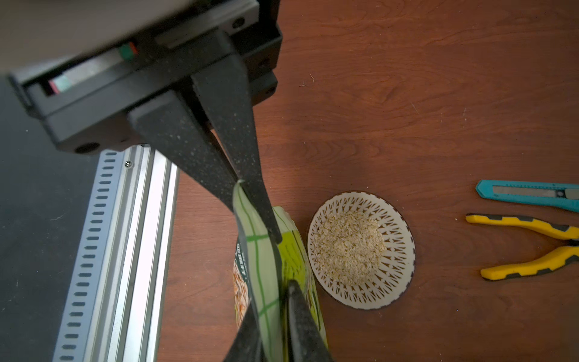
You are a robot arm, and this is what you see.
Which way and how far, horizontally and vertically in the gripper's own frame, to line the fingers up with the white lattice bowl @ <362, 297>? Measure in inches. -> Right: 4 inches and down: 5 inches
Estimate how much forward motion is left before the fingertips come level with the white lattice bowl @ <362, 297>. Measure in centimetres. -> 8 centimetres
